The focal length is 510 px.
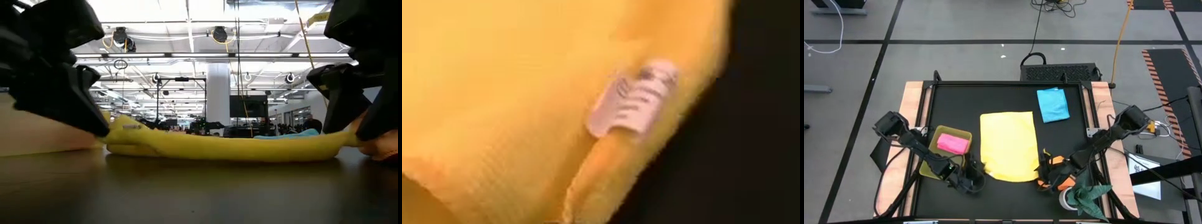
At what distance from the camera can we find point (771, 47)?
0.548 feet

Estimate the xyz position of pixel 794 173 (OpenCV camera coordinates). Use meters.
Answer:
(0.052, 0.017, 0.145)

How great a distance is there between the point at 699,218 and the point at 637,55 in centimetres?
5.1

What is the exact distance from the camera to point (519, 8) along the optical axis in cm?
17.8

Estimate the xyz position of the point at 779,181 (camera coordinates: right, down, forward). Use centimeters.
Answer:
(4.7, 1.9, 14.4)

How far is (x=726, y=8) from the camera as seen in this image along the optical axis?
0.573 ft

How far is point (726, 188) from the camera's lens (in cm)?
14.3

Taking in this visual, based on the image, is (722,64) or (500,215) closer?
(500,215)

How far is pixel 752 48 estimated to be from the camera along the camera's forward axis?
167 mm

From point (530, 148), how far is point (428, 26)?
76mm

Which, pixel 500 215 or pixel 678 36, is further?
pixel 678 36

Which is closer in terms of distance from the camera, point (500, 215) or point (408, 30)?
point (500, 215)

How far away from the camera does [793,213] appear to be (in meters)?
0.139

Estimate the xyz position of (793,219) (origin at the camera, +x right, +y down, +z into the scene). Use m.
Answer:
(0.049, 0.029, 0.138)

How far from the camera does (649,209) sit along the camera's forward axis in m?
0.140

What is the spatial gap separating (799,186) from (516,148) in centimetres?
7.7

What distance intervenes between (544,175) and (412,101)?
61 mm

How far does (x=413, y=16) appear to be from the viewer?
17.8 cm

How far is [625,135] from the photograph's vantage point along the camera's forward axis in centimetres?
13.6
